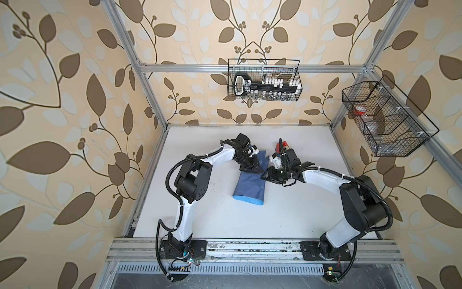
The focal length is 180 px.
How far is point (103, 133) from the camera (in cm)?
71.7
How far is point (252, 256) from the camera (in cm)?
74.0
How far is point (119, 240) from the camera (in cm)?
78.9
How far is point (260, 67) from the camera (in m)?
0.92
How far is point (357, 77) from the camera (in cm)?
97.4
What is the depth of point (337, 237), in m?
0.60
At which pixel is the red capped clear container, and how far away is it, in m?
(360, 110), 0.821 m
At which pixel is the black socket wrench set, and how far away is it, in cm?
(269, 88), 84.7 cm
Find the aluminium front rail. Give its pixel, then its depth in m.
(122, 250), 0.764 m
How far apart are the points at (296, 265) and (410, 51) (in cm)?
97.7
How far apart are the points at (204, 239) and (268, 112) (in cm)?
82.3
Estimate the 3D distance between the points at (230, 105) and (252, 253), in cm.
81.4
